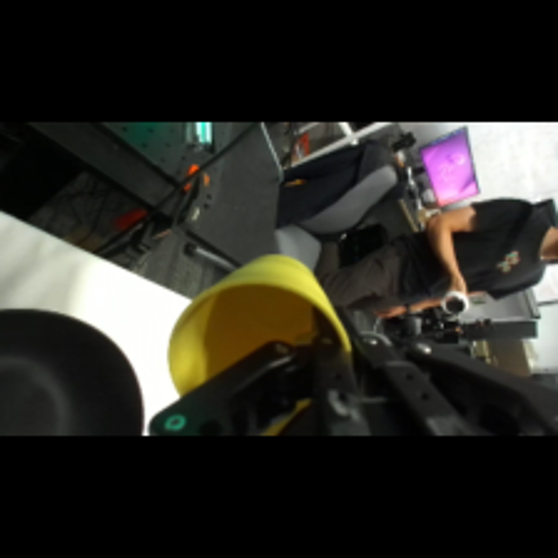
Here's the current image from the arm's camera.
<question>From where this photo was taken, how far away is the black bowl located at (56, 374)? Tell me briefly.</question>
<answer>In this image, the depth of the black bowl located at (56, 374) is roughly 0.26m.</answer>
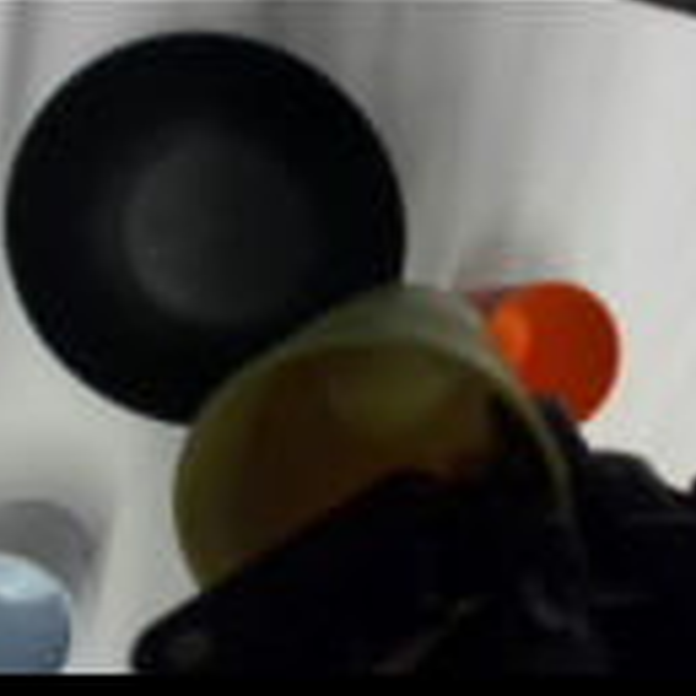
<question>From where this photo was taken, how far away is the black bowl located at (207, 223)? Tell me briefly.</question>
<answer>In this image, the depth of the black bowl located at (207, 223) is roughly 0.36m.</answer>
